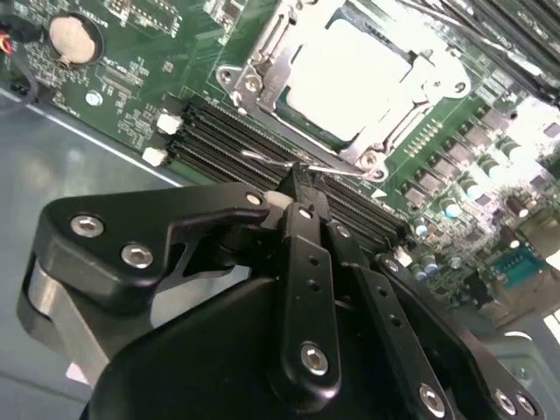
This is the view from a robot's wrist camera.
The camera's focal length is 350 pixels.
Please estimate how far the spot at [395, 382] lies from the spot at [557, 170]. In centimetres, please. Leave out the unit.
Answer: 17.1
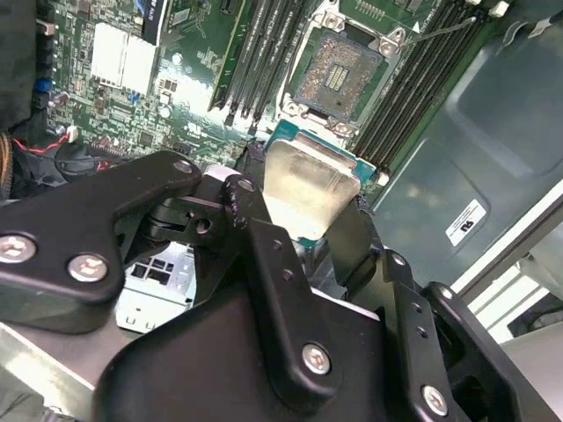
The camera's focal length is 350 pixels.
Please estimate how far the spot at [360, 167] lies from the spot at [197, 215]. In centimetres, please. Leave out the unit.
Answer: 7.3
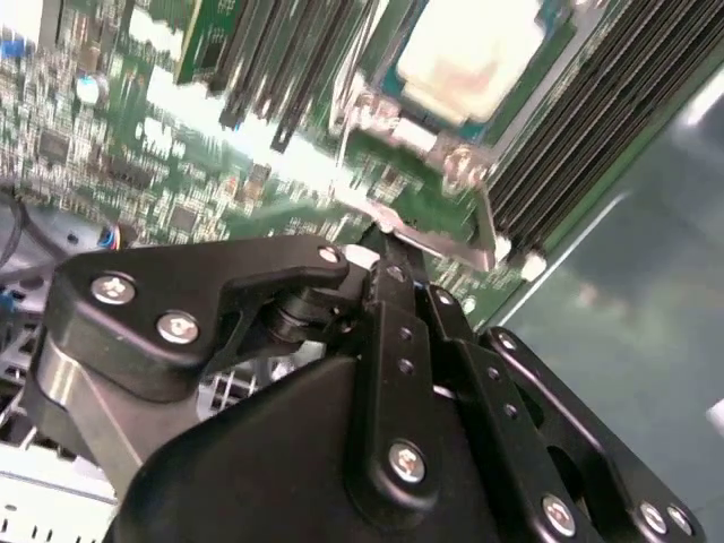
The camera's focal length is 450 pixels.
Please estimate how far the spot at [484, 88] lies from the spot at [405, 58]. In centimetres, please. Leave out the unit.
Answer: 3.2
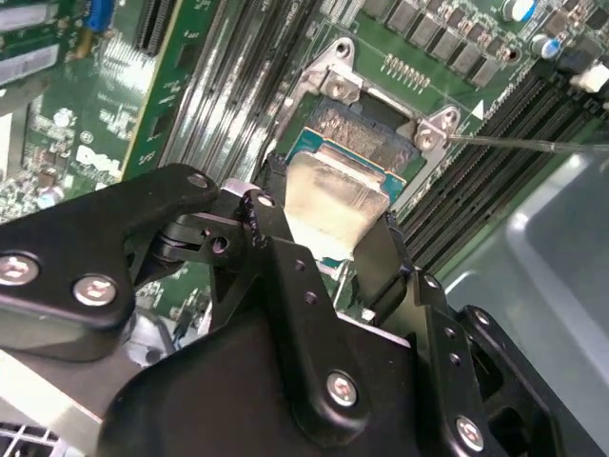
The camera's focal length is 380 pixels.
Please estimate how far the spot at [451, 435] lies from the spot at [418, 295]. In centimetres, please. Leave out the unit.
Answer: 4.9
